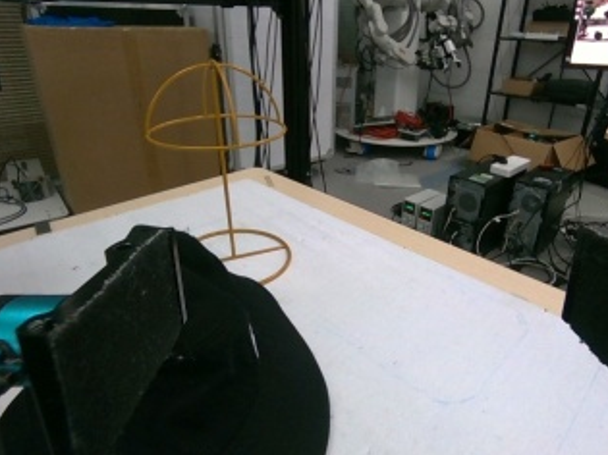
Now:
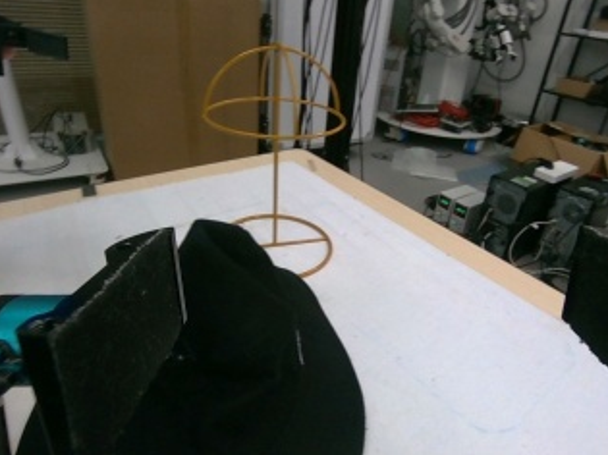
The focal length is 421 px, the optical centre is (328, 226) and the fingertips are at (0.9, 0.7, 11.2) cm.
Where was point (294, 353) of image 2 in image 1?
[248, 348]
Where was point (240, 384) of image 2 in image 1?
[194, 379]
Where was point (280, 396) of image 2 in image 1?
[237, 388]
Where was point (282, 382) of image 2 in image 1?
[238, 376]
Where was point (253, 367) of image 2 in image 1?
[204, 360]
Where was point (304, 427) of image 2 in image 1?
[269, 421]
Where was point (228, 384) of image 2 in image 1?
[182, 381]
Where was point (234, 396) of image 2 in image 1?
[189, 391]
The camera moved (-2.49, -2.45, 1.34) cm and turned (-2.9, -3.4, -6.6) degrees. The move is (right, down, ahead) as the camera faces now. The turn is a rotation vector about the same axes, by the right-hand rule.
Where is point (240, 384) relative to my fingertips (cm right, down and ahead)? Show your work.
In image 1: (194, 379)
Lens distortion: small
Corrected for the turn = (194, 379) rotated by (2.9, 3.4, 6.6) degrees = (208, 339)
Parallax in y = 339 - 384 = -45 px
Pixels from centre = 339 - 226 = 113 px
Depth = (focal length · move down - pixels from centre · move ahead) / parallax = (421 · (-2.45) - 113 · 1.34) / (-45) = (-1031.45 - 151.42) / (-45) = -1182.87 / (-45) = 26.3 cm
Right of the camera = (x - centre x) · depth / focal length = (240 - 328) · 26.3 / 421 = -5.5 cm
Down from the camera = (y - centre y) · depth / focal length = (384 - 226) · 26.3 / 421 = 9.9 cm
From the fingertips = (right, down, depth) - fingertips = (-5.5, 9.9, 26.3) - (0.9, 0.7, 11.2) = (-6.4, 9.2, 15.1) cm
Between the fingers? no
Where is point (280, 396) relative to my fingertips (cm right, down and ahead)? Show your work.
In image 1: (237, 388)
Lens distortion: small
Corrected for the turn = (237, 388) rotated by (2.9, 3.4, 6.6) degrees = (248, 353)
Parallax in y = 353 - 396 = -43 px
Pixels from centre = 353 - 226 = 127 px
Depth = (focal length · move down - pixels from centre · move ahead) / parallax = (421 · (-2.45) - 127 · 1.34) / (-43) = (-1031.45 - 170.18) / (-43) = -1201.63 / (-43) = 27.9 cm
Right of the camera = (x - centre x) · depth / focal length = (280 - 328) · 27.9 / 421 = -3.2 cm
Down from the camera = (y - centre y) · depth / focal length = (396 - 226) · 27.9 / 421 = 11.3 cm
From the fingertips = (right, down, depth) - fingertips = (-3.2, 11.3, 27.9) - (0.9, 0.7, 11.2) = (-4.1, 10.6, 16.7) cm
Between the fingers? no
